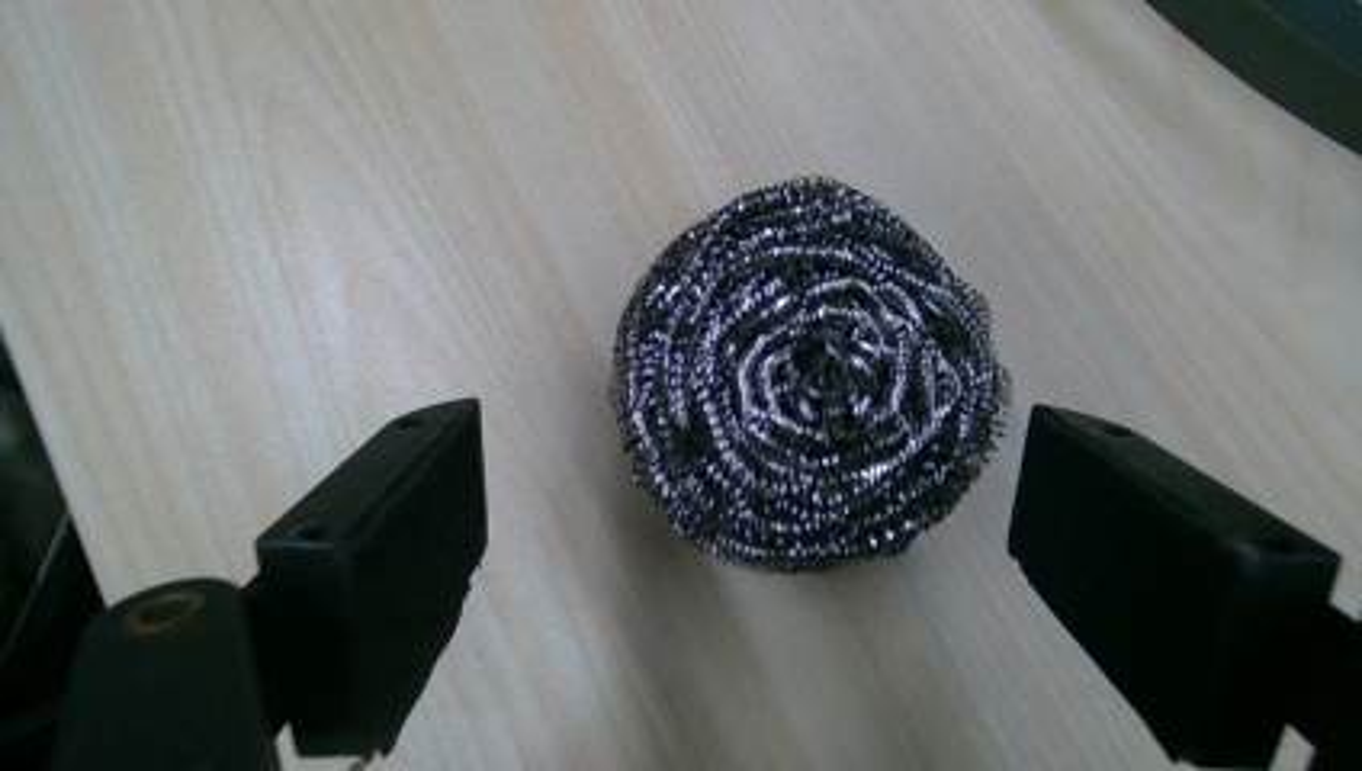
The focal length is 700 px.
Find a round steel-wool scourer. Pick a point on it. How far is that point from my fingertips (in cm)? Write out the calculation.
Where the fingertips would meet: at (735, 425), depth ≈ 11.2 cm
Round steel-wool scourer: at (811, 380), depth ≈ 9.6 cm
Forward = object depth − fingertip depth = 9.6 − 11.2 = -1.6 cm
Right of the fingertips ≈ 0.9 cm
Down from the fingertips ≈ -0.7 cm
Total distance = √(forward² + right² + down²) = √((-1.6)² + 0.9² + (-0.7)²) = 2.0 cm
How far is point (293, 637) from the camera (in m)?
0.063
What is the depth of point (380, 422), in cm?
13.7
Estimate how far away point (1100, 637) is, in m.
0.078
